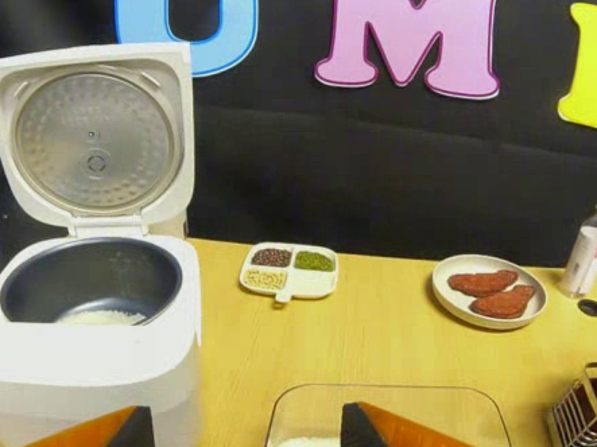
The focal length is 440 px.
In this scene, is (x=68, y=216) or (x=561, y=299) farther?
(x=561, y=299)

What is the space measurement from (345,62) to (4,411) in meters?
0.784

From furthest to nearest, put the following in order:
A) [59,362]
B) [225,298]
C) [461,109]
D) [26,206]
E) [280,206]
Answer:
[280,206], [461,109], [225,298], [26,206], [59,362]

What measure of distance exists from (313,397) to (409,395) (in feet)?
0.314

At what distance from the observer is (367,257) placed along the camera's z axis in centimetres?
82.5

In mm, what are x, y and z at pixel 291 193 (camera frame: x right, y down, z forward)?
(-13, -69, 861)

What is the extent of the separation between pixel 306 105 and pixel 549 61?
0.516 metres

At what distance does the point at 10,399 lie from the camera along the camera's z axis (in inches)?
9.93

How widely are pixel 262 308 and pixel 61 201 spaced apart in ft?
1.142

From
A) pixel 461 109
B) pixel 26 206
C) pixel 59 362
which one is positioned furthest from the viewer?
pixel 461 109

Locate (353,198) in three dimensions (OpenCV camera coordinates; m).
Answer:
(0.111, -0.056, 0.857)

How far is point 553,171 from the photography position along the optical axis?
2.606ft

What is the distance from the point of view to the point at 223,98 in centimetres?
79.5

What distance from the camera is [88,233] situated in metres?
0.514

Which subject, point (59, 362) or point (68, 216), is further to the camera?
point (68, 216)

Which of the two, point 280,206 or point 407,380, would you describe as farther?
point 280,206

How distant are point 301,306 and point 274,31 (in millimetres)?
564

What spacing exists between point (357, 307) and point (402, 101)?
435mm

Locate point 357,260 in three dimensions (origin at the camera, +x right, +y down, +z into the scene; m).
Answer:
(0.114, 0.080, 0.812)

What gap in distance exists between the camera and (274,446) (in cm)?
38.7

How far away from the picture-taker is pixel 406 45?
723mm

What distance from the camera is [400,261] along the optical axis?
81.5 centimetres

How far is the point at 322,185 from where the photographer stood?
850 millimetres
